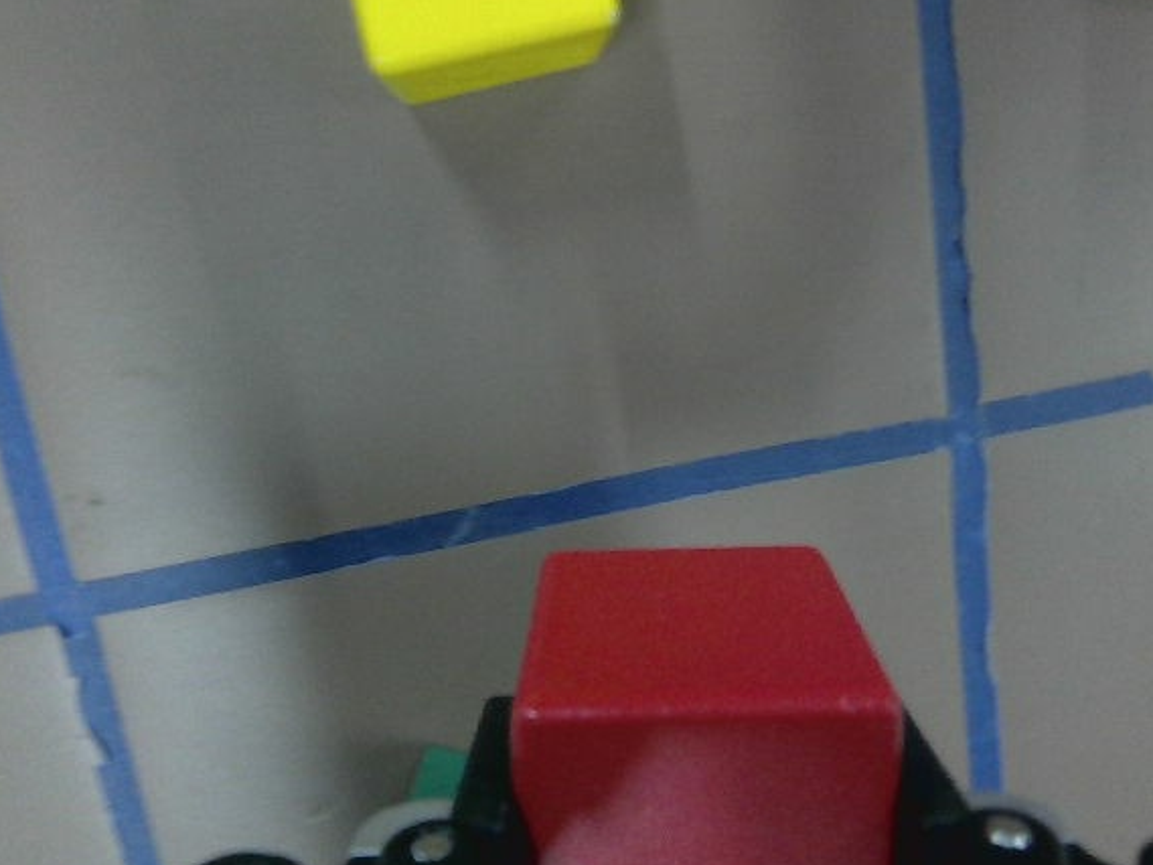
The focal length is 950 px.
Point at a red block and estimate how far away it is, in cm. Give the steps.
Position in the image: (706, 724)
Edges: (513, 720), (900, 720)
Size in the image = 900 - 513 = 387 px
True size ~ 5.0 cm
Depth = focal length * true size / size in the image = 950 * 5.0 / 387 = 12.3 cm
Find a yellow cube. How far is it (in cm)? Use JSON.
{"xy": [469, 5], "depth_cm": 18.7}
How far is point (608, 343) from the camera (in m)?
0.25
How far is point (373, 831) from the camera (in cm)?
11.7
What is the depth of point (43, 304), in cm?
23.1
